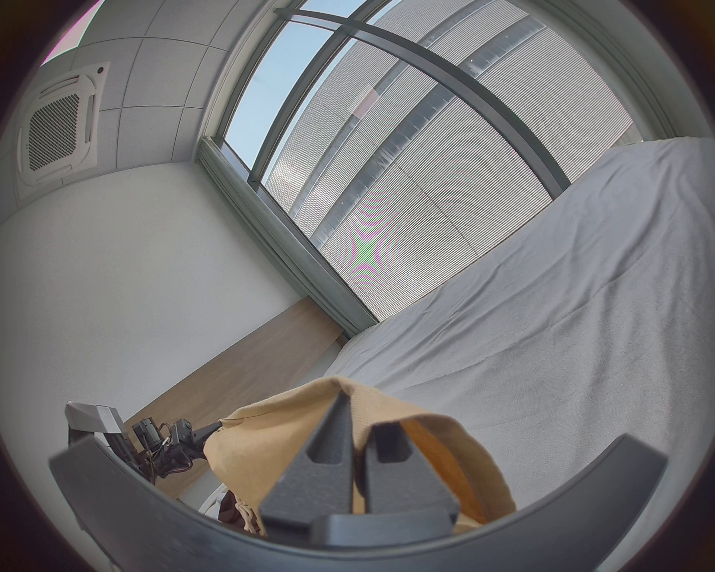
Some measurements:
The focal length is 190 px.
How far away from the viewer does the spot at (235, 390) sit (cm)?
approximately 80.1 centimetres
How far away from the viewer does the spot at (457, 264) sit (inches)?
approximately 40.9 inches
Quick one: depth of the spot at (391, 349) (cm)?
approximately 73.5 centimetres
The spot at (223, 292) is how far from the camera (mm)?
approximately 1113 millimetres
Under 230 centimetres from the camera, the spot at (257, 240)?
yes
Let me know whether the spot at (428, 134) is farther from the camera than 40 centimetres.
yes
